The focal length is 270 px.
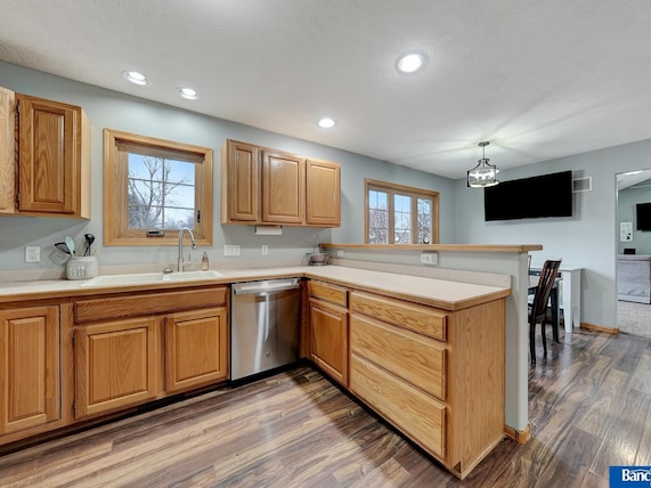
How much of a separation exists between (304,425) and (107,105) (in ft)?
9.55

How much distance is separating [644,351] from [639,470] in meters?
2.32

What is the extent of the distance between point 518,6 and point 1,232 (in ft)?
11.6

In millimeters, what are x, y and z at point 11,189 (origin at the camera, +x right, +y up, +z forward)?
(-2000, 347, 1767)

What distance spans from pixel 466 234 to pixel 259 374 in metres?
4.61

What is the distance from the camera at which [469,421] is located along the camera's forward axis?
142 cm

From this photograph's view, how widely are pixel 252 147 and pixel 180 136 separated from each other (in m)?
0.67

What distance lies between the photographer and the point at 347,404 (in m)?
2.03

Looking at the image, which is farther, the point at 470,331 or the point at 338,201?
the point at 338,201

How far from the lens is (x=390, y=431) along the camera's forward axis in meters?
1.74

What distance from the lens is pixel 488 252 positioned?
1721 millimetres

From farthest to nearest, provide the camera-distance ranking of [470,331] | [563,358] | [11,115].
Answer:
1. [563,358]
2. [11,115]
3. [470,331]

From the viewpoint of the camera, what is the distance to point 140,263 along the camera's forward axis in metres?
2.39

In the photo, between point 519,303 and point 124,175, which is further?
point 124,175

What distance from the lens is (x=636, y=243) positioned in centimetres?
733

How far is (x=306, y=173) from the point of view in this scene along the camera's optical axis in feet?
9.76

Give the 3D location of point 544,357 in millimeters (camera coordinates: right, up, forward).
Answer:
(2188, -1131, 2712)

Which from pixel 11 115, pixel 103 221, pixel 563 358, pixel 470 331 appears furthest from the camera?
pixel 563 358

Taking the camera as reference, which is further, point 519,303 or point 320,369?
point 320,369

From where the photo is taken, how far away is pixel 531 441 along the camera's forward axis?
5.35 feet

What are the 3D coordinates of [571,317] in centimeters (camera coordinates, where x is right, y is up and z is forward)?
(326, -97, 359)

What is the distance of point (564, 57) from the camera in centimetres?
182

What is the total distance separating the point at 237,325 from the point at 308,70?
6.68 ft
